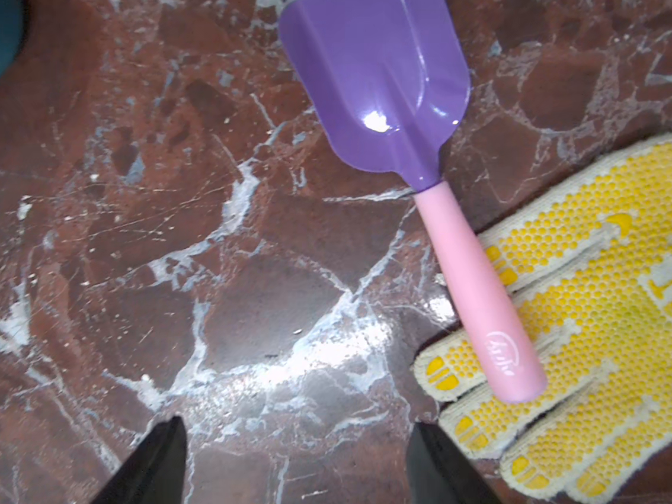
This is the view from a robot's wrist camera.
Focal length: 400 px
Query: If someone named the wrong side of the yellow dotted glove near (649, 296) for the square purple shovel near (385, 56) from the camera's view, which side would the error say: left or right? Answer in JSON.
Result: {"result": "right"}
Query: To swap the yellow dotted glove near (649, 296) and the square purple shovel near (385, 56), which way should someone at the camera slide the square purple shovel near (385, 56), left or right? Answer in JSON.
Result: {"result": "right"}
